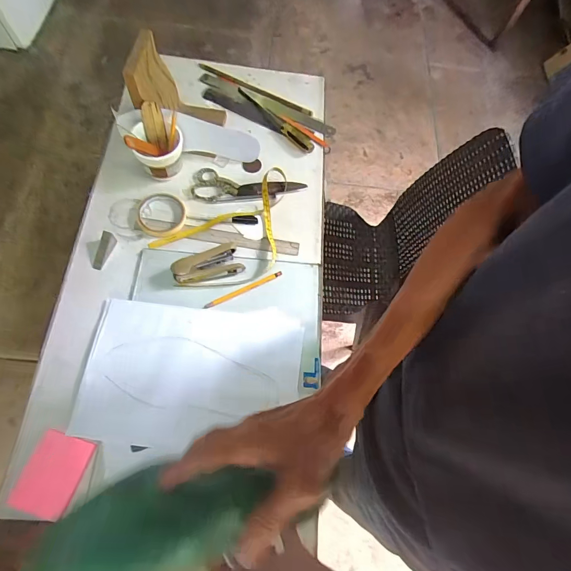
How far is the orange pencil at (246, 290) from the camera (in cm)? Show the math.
Opposite edges: (203, 308), (282, 272)
True size across the view: about 15.1 cm
Size in the image = sqrt((282 - 203)^2 + (308 - 272)^2) = 87 px
Focal length: about 360 px
Depth = focal length * true size / size in the image = 360 * 15.1 / 87 = 62.5 cm
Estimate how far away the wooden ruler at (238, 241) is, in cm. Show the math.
Opposite edges: (194, 234), (299, 251)
True size across the view: about 19.5 cm
Size in the image = sqrt((299 - 194)^2 + (251 - 234)^2) = 106 px
Depth = focal length * true size / size in the image = 360 * 19.5 / 106 = 66.2 cm
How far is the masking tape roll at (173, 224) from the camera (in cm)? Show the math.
Opposite edges: (136, 215), (186, 215)
True size across the view: about 9.1 cm
Size in the image = 186 - 136 = 50 px
Depth = focal length * true size / size in the image = 360 * 9.1 / 50 = 65.5 cm
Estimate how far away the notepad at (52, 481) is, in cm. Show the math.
Opposite edges: (71, 436), (31, 516)
True size across the view: about 12.4 cm
Size in the image = sqrt((71 - 31)^2 + (516 - 436)^2) = 89 px
Depth = focal length * true size / size in the image = 360 * 12.4 / 89 = 50.2 cm
